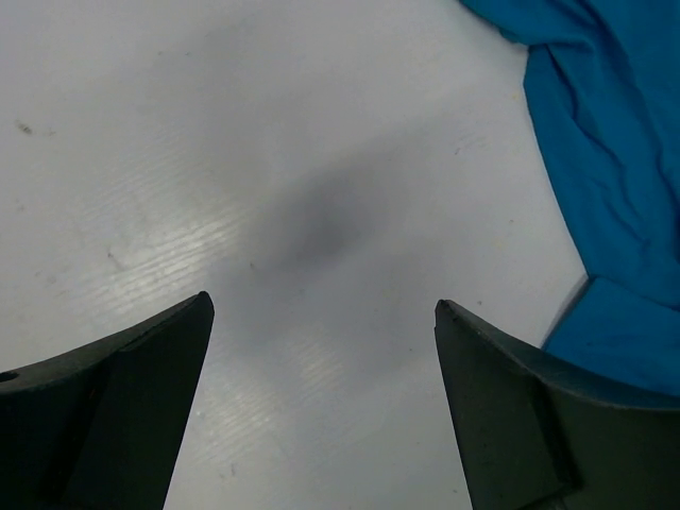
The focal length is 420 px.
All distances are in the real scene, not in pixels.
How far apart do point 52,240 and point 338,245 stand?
175mm

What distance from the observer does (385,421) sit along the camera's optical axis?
0.29 meters

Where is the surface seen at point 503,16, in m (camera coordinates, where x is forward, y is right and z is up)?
(0.278, 0.111, 0.163)

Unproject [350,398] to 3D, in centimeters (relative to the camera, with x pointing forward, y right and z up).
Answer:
(28.9, 0.8, -9.8)

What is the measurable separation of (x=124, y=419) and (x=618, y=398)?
0.10m

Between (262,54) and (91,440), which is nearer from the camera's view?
(91,440)

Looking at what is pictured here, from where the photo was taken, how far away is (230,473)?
275 mm

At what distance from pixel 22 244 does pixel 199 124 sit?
0.13 metres

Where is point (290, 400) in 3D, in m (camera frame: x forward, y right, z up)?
(0.280, -0.032, -0.096)

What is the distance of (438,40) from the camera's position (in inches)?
11.26

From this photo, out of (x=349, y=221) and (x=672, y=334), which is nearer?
(x=349, y=221)

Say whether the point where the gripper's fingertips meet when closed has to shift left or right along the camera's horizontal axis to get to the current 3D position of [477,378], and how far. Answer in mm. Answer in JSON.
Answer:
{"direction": "right", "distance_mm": 41}

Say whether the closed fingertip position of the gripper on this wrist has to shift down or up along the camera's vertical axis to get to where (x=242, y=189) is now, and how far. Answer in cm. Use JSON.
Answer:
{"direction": "up", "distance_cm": 6.1}

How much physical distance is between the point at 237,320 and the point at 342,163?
125mm

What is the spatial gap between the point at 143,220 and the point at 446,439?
0.26 metres

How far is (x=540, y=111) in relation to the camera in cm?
29.7

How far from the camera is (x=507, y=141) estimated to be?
0.30 metres

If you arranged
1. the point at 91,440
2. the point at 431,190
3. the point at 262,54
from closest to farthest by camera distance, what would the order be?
1. the point at 91,440
2. the point at 262,54
3. the point at 431,190

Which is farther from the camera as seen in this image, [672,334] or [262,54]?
[672,334]

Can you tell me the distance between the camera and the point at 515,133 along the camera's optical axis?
0.989 ft

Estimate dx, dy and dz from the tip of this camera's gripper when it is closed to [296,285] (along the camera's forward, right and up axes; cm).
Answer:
(12.8, -2.2, -0.1)

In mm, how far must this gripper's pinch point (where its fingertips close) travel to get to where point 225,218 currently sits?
140

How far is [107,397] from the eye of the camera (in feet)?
0.28

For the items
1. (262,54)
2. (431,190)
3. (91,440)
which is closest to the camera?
(91,440)

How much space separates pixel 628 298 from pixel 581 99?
0.495 feet

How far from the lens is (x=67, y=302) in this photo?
250mm

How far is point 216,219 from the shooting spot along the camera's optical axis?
26.4 cm
